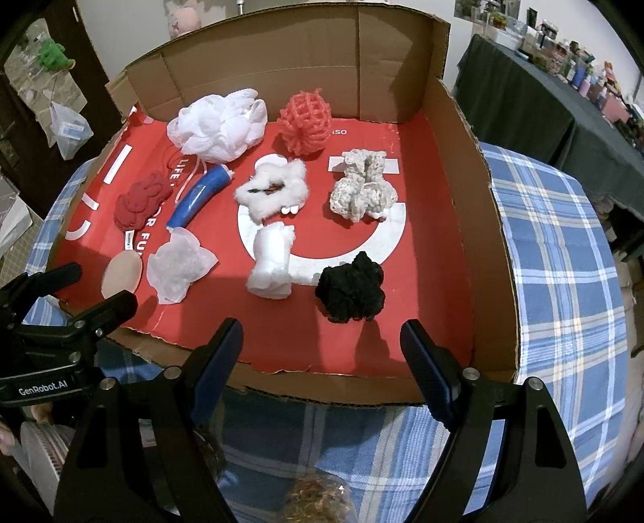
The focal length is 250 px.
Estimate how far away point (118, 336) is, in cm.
12.8
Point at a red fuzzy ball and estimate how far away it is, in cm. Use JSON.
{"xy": [305, 118], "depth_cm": 17.9}
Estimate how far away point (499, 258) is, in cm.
9.4
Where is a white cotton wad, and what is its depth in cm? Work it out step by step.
Position in the image: (269, 280)
Edge pixels: (267, 297), (273, 223)
Size in pixels = √((273 − 267)² + (297 − 223)²) = 74 px
True size ≈ 4.9 cm
Distance from the camera = focal length × true size / size in pixels = 250 × 4.9 / 74 = 16.6 cm
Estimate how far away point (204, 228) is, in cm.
19.6
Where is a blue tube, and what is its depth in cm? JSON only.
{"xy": [217, 177], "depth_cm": 20.0}
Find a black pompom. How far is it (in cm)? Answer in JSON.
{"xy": [349, 291], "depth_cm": 13.2}
